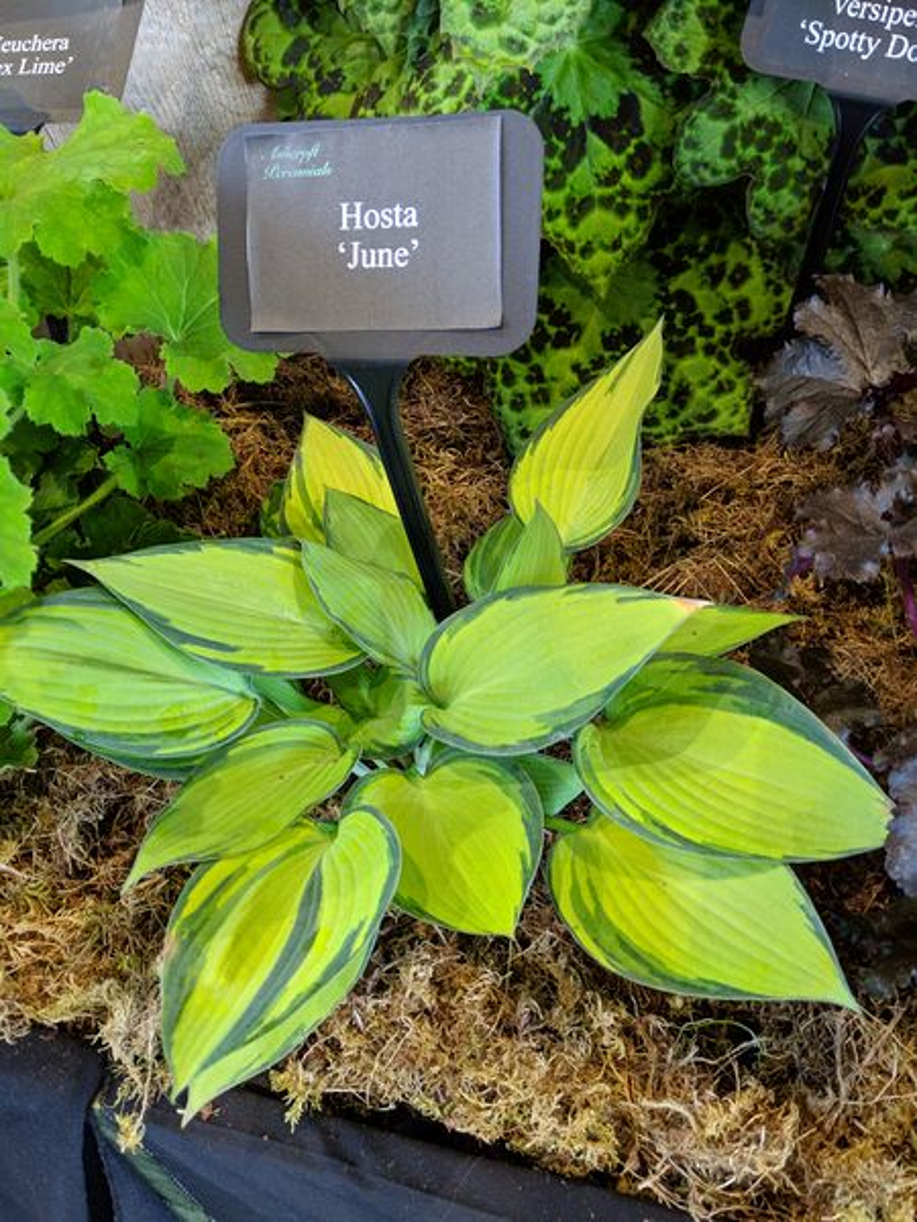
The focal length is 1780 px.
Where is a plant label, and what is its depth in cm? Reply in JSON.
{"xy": [380, 235], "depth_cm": 61.3}
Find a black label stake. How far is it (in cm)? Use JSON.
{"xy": [402, 471], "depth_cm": 67.1}
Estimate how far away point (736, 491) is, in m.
0.88
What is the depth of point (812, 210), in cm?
83.6
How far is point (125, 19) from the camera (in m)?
0.82
